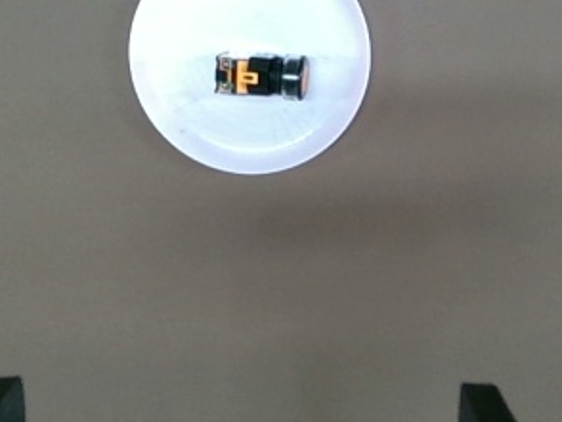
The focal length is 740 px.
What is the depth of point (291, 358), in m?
0.642
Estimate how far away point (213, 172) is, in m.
0.606
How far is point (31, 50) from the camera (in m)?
0.590
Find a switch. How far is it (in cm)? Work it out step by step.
Location: (260, 75)
Edges: (214, 76), (306, 78)
Apparent size = √((306 − 214)² + (78 − 76)²) = 92 px
Real size ≈ 6.9 cm
Distance = focal length × real size ÷ apparent size = 740 × 6.9 ÷ 92 = 55.5 cm
